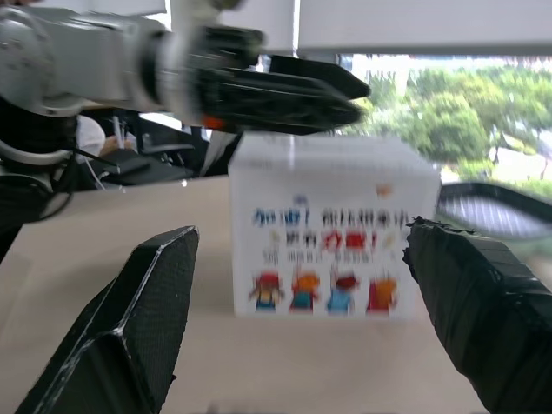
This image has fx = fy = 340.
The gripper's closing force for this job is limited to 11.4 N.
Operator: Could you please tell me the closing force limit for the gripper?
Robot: It is 11.4 N.
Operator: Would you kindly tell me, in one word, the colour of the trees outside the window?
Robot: Green
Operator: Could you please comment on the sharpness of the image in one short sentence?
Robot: The image is somewhat blurry, so the printing on the box is hard to read.
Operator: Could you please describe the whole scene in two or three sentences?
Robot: A white box printed with text and a row of four colourful cartoon figures stands on a pale tabletop, with dark gripper fingers at the lower left and right edges. Another robot arm with a black gripper reaches in from the upper left, near the top of the box. Behind it are a window with green trees outside and what looks like an office area.
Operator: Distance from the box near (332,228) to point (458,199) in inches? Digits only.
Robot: 12.9
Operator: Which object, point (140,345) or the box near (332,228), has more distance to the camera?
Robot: box near (332,228)
